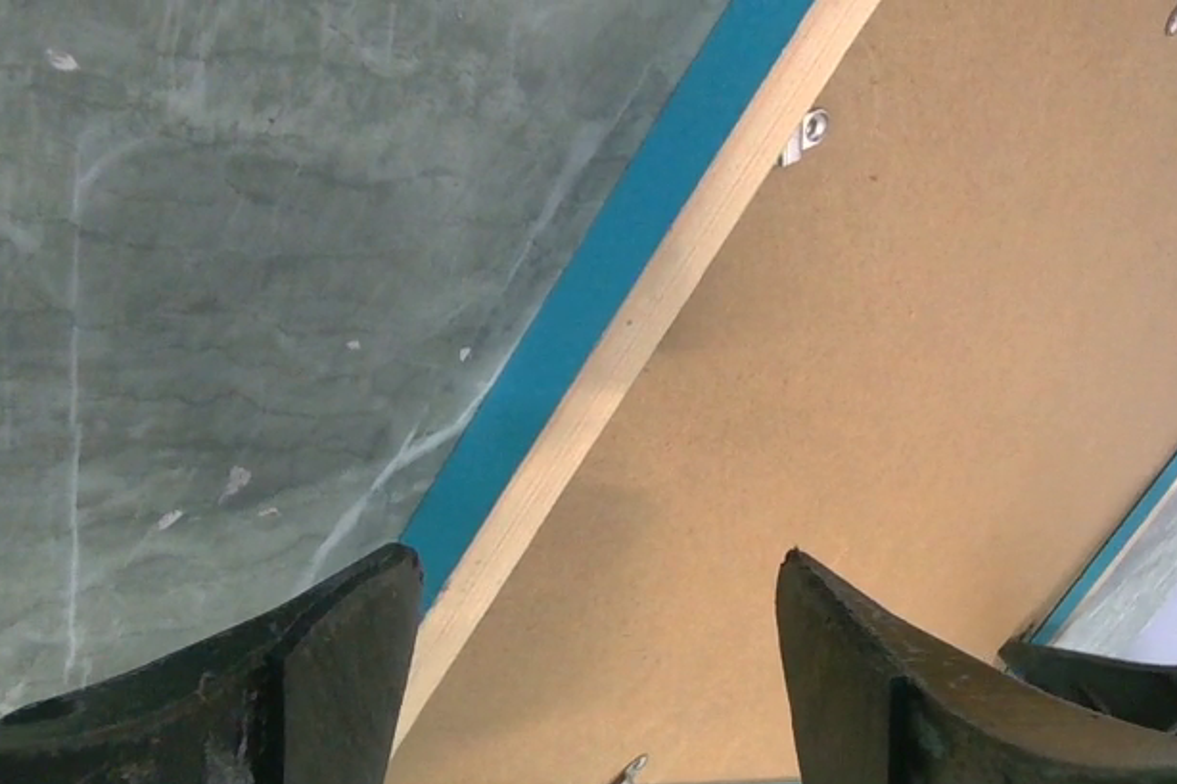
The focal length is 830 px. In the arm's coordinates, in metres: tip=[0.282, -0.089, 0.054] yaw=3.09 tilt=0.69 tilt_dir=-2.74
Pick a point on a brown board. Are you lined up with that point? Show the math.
Brown board: at (961, 340)
Spot straight below the gripper: (510, 480)
Offset right in the picture: about 0.161 m
Offset up in the picture: about -0.016 m (measured in the arm's xy plane; from this camera angle, the point appears above the landing spot)
Picture right, in the arm's axes = (cos(yaw), sin(yaw)) = (cos(3.09), sin(3.09)) = (-0.999, 0.052)
Picture up, in the arm's axes = (-sin(yaw), cos(yaw)) = (-0.052, -0.999)
Move = offset right * picture right + offset up * picture up = 0.161 * (-0.999, 0.052) + (-0.016) * (-0.052, -0.999) = (-0.160, 0.024) m
Target = tip + move = (0.282, -0.089) + (-0.160, 0.024) = (0.122, -0.065) m
Distance to move = sqrt((-0.160)^2 + 0.024^2) = 0.162 m
Lined up (within 0.02 m)? 0.162 >= 0.02, so no
